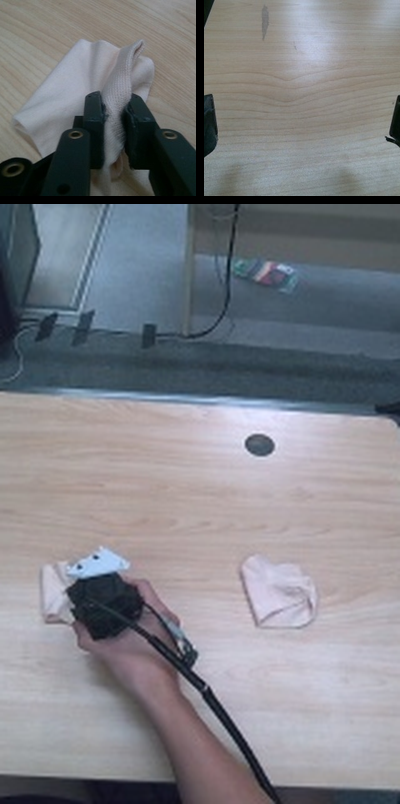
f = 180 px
From where the camera sits, does the surface at column 302, row 20 lie nearer than the surface at column 357, row 102? nope
the surface at column 365, row 60 or the surface at column 304, row 11 nearer to camera the surface at column 365, row 60
Depth reading at the surface at column 233, row 151 in cm? Round it. 11 cm
Which lies at a shorter distance from the camera: the surface at column 389, row 156 or the surface at column 264, row 36? the surface at column 389, row 156
How far from the surface at column 302, row 20 is the surface at column 264, row 36 in cm? Round it. 6 cm
